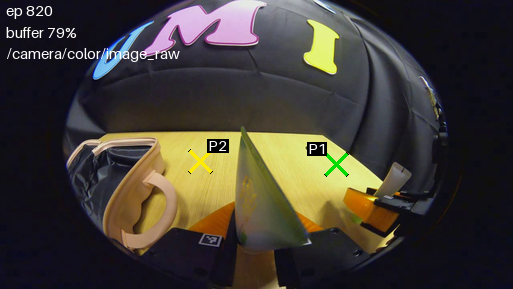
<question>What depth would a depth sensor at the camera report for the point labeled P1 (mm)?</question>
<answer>The camera depth at the point labeled P1 is 326 millimeters.</answer>
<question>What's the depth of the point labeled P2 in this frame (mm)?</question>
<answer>Measured from the camera, the point labeled P2 is 290 millimeters away.</answer>
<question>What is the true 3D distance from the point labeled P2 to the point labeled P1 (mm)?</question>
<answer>Between the point labeled P2 and the point labeled P1, the distance is 377 millimeters.</answer>
